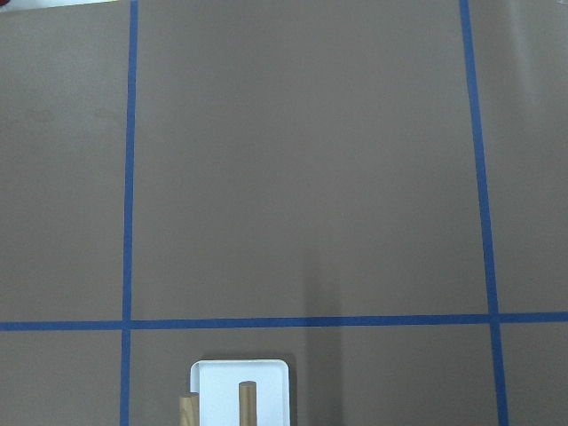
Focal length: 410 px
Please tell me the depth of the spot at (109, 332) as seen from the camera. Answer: Along the camera's viewing axis, the spot at (109, 332) is 0.467 metres out.
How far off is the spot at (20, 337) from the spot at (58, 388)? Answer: From the spot at (58, 388) to the spot at (20, 337) it is 0.074 metres.
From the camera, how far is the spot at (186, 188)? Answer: The photo places the spot at (186, 188) at a depth of 0.481 metres.
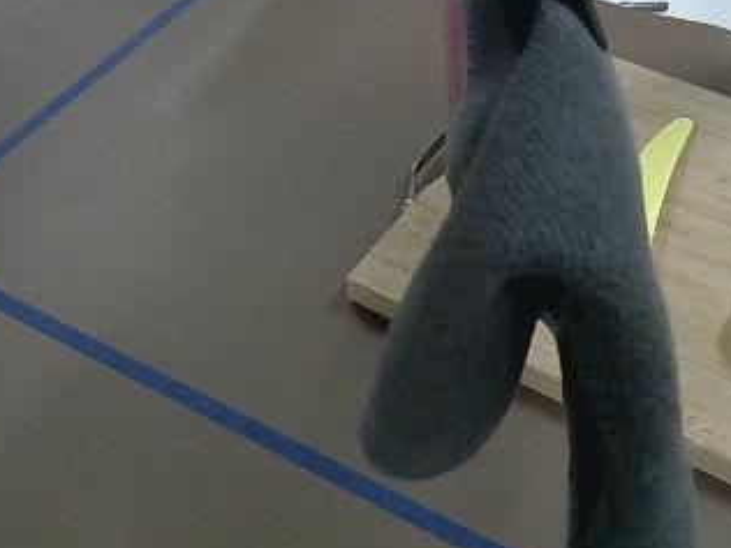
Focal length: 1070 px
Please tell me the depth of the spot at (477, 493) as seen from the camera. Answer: Along the camera's viewing axis, the spot at (477, 493) is 0.472 metres out.
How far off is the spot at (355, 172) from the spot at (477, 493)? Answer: From the spot at (477, 493) to the spot at (355, 172) it is 0.217 metres.
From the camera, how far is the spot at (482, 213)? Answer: The photo places the spot at (482, 213) at a depth of 0.219 metres.
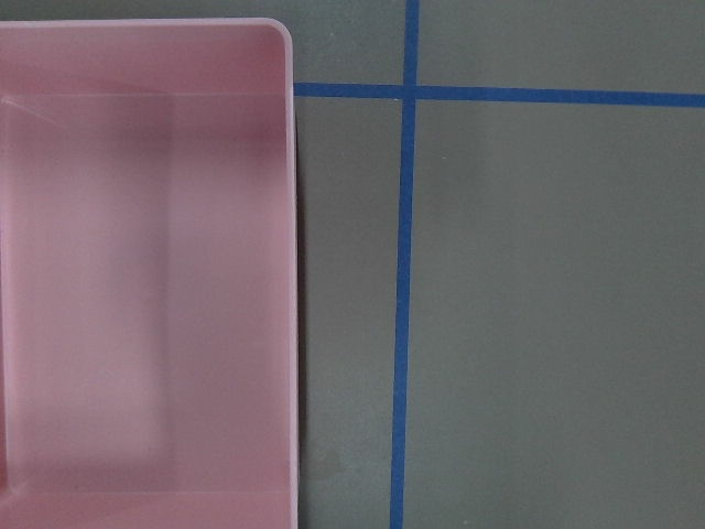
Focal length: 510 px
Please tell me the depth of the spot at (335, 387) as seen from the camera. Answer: Along the camera's viewing axis, the spot at (335, 387) is 0.392 metres out.
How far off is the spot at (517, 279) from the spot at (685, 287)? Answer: From the spot at (685, 287) to the spot at (517, 279) it is 0.131 metres.
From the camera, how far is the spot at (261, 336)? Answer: The photo places the spot at (261, 336) at a depth of 0.389 metres.
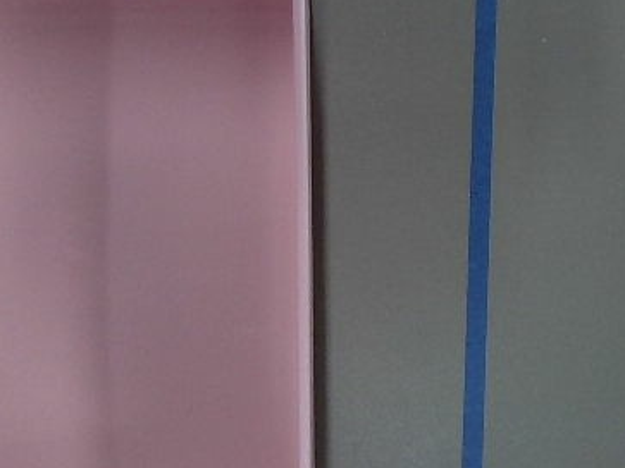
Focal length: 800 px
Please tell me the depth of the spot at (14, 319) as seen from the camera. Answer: Along the camera's viewing axis, the spot at (14, 319) is 0.404 metres out.
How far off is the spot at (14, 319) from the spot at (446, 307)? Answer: From the spot at (446, 307) to the spot at (14, 319) it is 0.209 metres.
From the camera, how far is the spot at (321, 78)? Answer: The photo places the spot at (321, 78) at a depth of 0.382 metres.
